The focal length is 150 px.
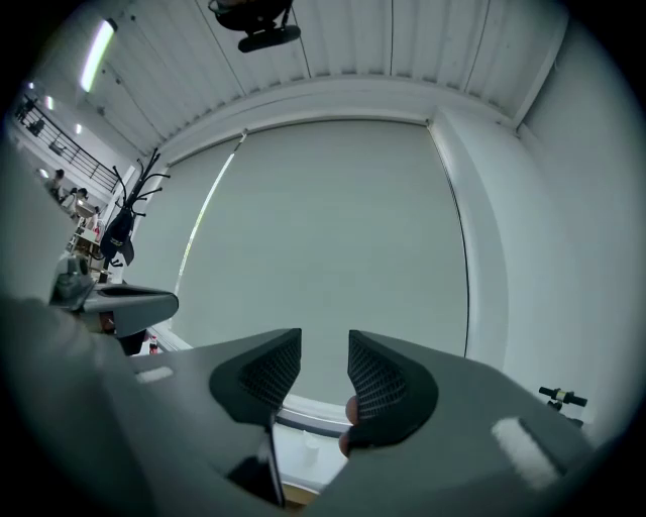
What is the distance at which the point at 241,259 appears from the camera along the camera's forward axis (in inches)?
30.69

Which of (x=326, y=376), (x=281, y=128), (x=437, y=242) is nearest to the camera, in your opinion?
(x=326, y=376)

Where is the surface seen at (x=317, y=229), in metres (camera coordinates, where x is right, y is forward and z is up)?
(-0.034, 0.751, 0.134)

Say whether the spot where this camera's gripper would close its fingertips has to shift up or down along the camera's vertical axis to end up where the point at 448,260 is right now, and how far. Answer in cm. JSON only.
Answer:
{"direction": "up", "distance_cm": 3.6}

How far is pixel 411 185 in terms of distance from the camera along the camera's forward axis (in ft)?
2.43

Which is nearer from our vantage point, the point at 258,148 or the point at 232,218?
the point at 232,218

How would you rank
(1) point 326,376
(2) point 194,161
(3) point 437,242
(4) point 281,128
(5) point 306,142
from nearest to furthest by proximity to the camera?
(1) point 326,376 → (3) point 437,242 → (5) point 306,142 → (4) point 281,128 → (2) point 194,161

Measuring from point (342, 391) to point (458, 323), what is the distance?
589 millimetres

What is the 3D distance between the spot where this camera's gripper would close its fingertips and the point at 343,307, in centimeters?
55.3

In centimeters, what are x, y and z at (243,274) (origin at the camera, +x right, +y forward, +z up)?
(-42.8, 75.1, -9.4)

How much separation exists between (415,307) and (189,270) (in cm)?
134.1

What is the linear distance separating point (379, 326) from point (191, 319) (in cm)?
107.2

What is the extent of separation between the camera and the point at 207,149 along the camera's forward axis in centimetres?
131.1

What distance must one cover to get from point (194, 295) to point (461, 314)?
4.793 feet

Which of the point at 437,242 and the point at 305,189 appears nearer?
the point at 437,242

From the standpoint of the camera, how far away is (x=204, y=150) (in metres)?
1.32

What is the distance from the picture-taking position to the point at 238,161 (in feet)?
3.52

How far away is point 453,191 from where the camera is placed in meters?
0.69

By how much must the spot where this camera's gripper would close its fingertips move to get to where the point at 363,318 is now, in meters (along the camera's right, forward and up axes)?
(0.173, 0.494, -0.207)

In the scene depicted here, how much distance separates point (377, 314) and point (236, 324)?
0.68m

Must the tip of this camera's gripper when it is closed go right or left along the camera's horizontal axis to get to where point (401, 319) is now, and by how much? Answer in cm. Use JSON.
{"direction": "right", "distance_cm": 32.9}

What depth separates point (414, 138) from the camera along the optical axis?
847 mm

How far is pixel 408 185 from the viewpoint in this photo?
29.27 inches

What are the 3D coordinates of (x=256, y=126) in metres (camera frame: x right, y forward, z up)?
(-0.658, 1.146, 1.268)

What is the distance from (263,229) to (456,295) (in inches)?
40.31

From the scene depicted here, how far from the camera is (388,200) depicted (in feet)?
2.41
